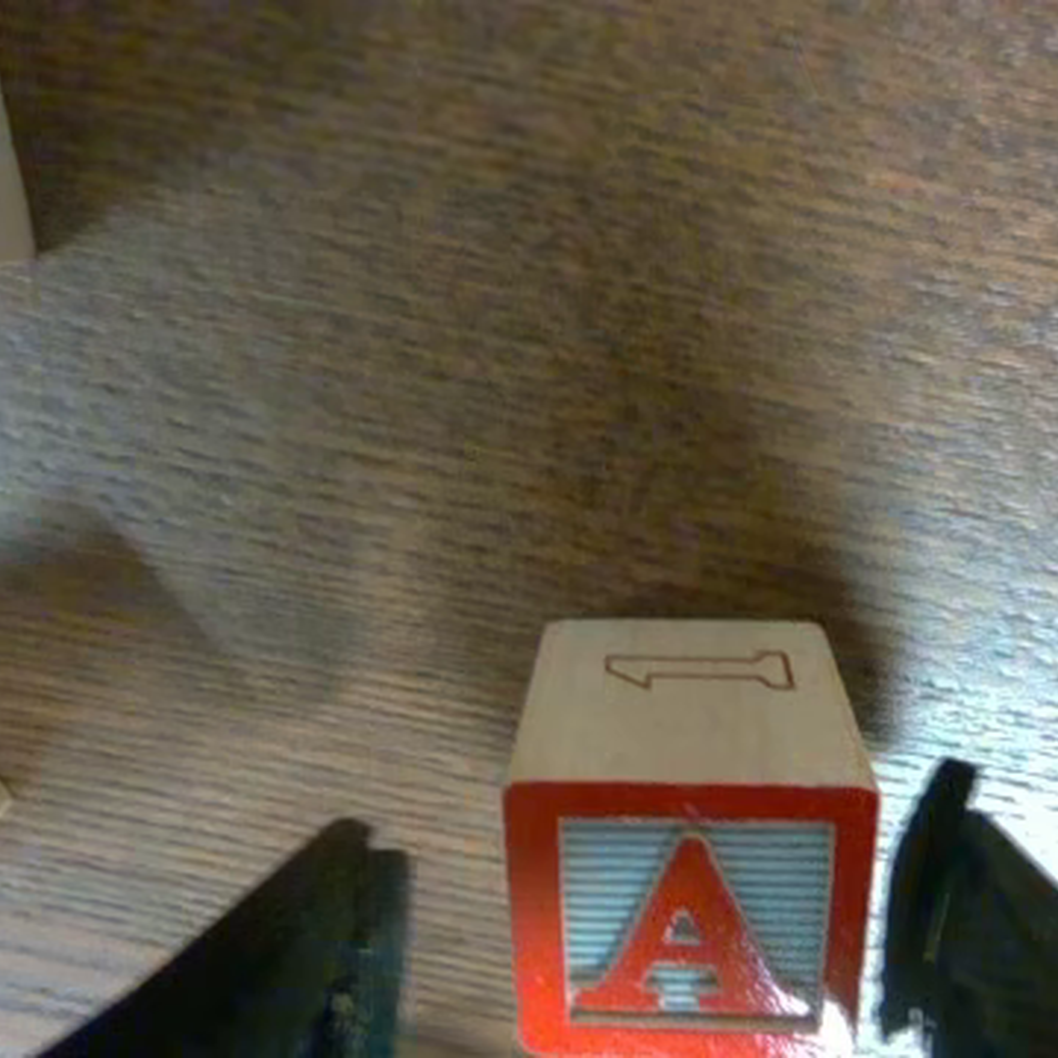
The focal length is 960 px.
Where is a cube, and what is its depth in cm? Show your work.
Location: (695, 797)
Edges: (506, 837), (874, 837)
Span in the image = 874 − 506 = 368 px
Physical span ≈ 2.9 cm
Distance = focal length × physical span ÷ span in the image = 960 × 2.9 ÷ 368 = 7.6 cm
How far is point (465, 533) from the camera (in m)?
0.102
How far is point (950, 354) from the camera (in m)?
0.093
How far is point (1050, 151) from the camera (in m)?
0.086
